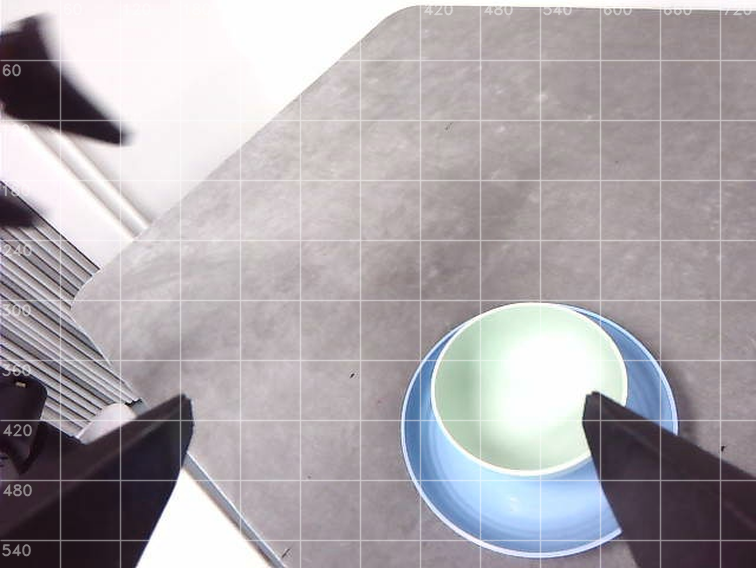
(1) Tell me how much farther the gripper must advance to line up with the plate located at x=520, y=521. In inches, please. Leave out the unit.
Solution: 7.2
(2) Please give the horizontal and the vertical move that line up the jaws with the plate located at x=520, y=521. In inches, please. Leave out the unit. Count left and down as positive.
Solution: [-3.6, +8.6]
